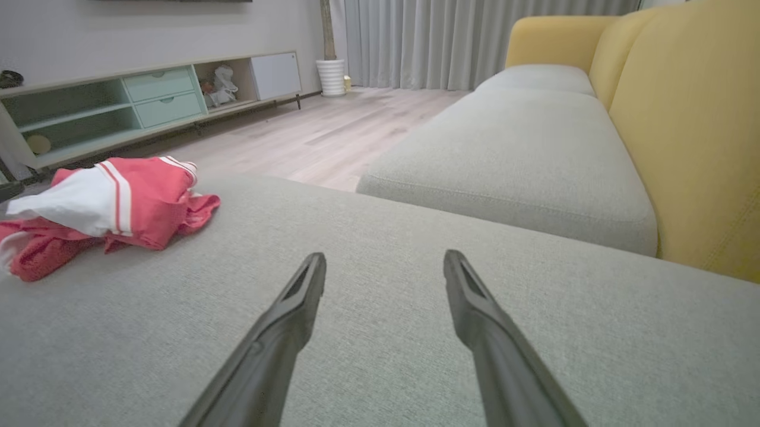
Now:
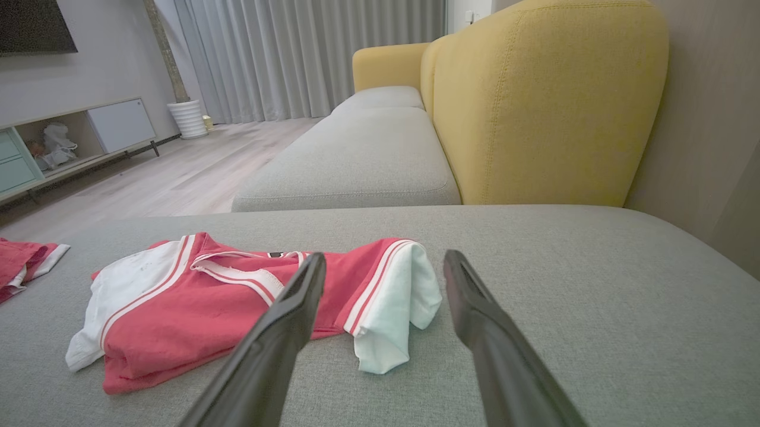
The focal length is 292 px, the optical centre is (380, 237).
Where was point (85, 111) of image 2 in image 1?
[249, 58]
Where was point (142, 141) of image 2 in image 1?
[289, 93]
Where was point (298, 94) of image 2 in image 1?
[439, 63]
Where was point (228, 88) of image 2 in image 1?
[372, 50]
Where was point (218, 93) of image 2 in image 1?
[362, 54]
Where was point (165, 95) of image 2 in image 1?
[316, 51]
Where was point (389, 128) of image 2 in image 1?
[558, 119]
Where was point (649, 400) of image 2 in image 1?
out of view
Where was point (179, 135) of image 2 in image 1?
[320, 92]
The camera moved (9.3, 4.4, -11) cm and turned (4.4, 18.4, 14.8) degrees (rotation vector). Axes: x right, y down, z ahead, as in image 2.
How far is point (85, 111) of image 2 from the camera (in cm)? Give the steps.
In image 1: (249, 58)
Lens distortion: too large to triangulate
Depth by eye ≈ 197.5 cm
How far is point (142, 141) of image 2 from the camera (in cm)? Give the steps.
In image 1: (289, 93)
Lens distortion: small
With the camera's turn undone = (289, 93) rotated by (-4.4, -18.4, -14.8) degrees = (137, 140)
Disparity in x = 137 - 142 = -5 px, too small to triangulate
Depth by eye ≈ 242.3 cm
